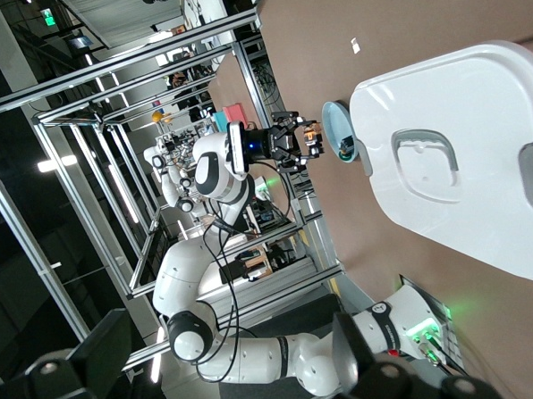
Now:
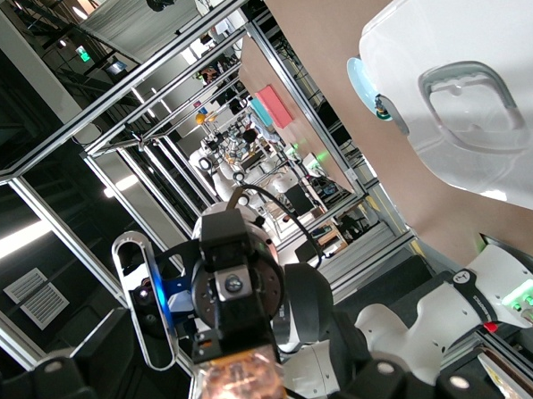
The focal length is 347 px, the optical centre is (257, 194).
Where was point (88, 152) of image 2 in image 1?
[40, 119]
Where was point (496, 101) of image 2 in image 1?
[445, 163]
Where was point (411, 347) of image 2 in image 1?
[329, 360]
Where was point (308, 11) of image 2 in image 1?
[299, 51]
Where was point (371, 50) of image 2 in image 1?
[361, 102]
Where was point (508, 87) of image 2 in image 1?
[455, 156]
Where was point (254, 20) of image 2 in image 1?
[241, 42]
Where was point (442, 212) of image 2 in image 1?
[372, 252]
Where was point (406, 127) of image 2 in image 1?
[371, 169]
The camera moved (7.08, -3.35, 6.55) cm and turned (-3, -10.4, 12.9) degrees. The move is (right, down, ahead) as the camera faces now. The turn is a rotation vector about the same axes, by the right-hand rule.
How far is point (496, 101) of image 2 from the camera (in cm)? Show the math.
Match in image 1: (445, 163)
Lens distortion: small
Without the rotation = (445, 163) rotated by (3, 10.4, -12.9) degrees = (522, 85)
Disparity in x = 522 − 496 = 26 px
Pixels from centre = 522 − 257 = 265 px
Depth = (focal length × move right − pixels from centre × move ahead) ÷ disparity = (347 × 7.08 − 265 × 6.55) ÷ 26 = (2456.76 − 1735.75) ÷ 26 = 721.01 ÷ 26 = 27.7 cm
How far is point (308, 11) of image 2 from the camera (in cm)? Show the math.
Match in image 1: (299, 51)
Lens distortion: small
Without the rotation = (299, 51) rotated by (3, 10.4, -12.9) degrees = (329, 11)
Disparity in x = 329 − 308 = 21 px
Pixels from centre = 329 − 257 = 72 px
Depth = (focal length × move right − pixels from centre × move ahead) ÷ disparity = (347 × 7.08 − 72 × 6.55) ÷ 21 = (2456.76 − 471.6) ÷ 21 = 1985.16 ÷ 21 = 94.5 cm
